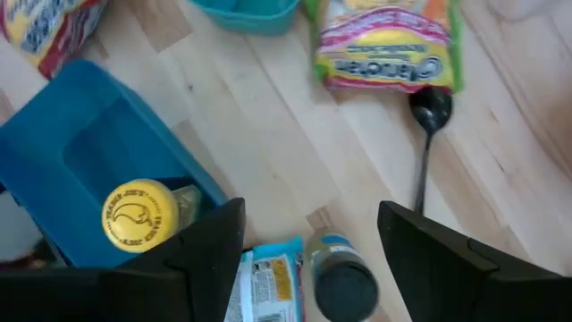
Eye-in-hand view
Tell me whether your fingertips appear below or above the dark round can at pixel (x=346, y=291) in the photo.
In the photo, the fingertips are above the dark round can at pixel (x=346, y=291).
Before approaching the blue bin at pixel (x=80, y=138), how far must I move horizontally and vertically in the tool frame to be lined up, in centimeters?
Shift 23.0 cm left and 2.8 cm down.
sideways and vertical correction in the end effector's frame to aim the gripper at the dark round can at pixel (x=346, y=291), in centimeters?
Shift 3.0 cm right and 9.4 cm down.
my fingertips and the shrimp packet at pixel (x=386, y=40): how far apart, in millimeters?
My estimate: 208 mm.
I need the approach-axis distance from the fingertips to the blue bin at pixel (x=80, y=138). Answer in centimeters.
Around 20.0 cm forward.
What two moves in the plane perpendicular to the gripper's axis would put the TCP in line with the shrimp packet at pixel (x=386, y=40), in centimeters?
Move 7.7 cm right and 6.7 cm up.
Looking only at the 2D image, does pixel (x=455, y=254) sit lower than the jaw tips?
Yes.
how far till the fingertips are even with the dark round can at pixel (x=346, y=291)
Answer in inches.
2.2 in from the fingertips.
